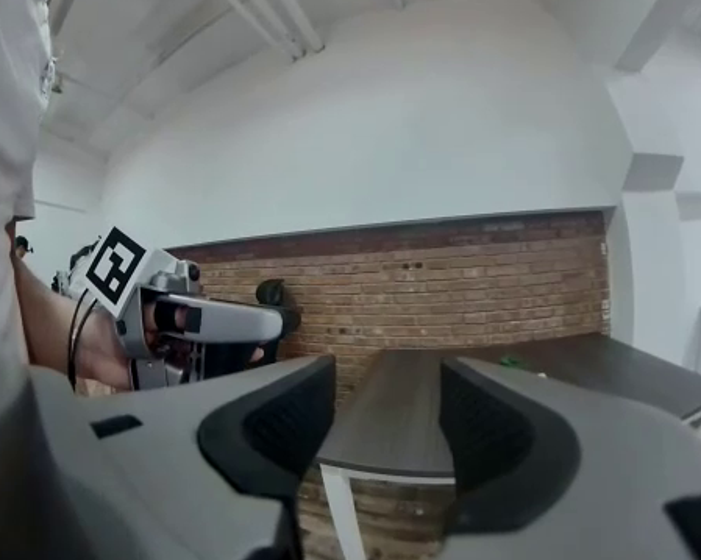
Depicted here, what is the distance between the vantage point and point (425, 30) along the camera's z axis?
0.966 metres

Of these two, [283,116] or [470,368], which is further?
[283,116]

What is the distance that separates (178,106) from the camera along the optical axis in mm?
1850

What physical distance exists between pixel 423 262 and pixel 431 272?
0.064 m

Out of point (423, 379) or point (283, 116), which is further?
point (283, 116)

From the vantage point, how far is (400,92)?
1.055 m

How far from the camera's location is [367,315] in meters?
1.317

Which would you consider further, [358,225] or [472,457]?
[358,225]

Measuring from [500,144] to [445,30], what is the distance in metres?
0.938

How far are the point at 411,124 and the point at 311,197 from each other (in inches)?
26.78

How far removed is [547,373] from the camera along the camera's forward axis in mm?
679

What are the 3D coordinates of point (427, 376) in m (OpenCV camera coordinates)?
(0.293, 0.391, 0.887)

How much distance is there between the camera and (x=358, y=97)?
114.6cm

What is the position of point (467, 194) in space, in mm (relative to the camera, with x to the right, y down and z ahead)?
(548, -397, 970)

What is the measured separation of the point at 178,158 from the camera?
69.32 inches

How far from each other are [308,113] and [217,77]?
1.390m

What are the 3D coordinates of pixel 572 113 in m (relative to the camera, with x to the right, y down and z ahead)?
(1.151, -0.847, 0.716)

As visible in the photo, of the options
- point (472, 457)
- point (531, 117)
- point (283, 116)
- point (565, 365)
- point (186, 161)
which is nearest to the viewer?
point (472, 457)

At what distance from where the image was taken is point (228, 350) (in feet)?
0.687

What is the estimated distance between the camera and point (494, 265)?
1.065 metres

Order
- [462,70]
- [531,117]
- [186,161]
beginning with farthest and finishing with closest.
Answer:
[186,161] > [462,70] > [531,117]

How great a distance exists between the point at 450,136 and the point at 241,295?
1669 millimetres

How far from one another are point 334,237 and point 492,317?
0.974m
